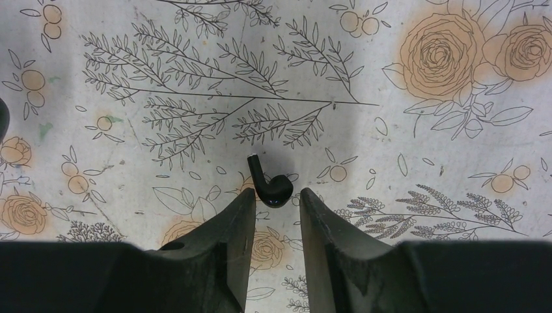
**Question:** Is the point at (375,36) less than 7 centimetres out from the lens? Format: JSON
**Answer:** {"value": false}

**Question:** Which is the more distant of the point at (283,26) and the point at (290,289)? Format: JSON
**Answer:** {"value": "point at (290,289)"}

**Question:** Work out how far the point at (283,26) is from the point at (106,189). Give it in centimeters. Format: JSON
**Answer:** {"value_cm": 13.6}

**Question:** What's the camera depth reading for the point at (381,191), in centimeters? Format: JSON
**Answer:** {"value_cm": 15.7}

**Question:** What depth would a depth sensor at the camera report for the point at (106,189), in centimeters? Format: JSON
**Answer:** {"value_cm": 16.5}

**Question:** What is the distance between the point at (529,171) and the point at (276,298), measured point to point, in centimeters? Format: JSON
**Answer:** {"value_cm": 16.1}

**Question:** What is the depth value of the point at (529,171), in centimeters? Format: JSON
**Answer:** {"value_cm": 15.0}

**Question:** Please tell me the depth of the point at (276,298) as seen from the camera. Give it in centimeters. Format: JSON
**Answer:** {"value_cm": 17.7}

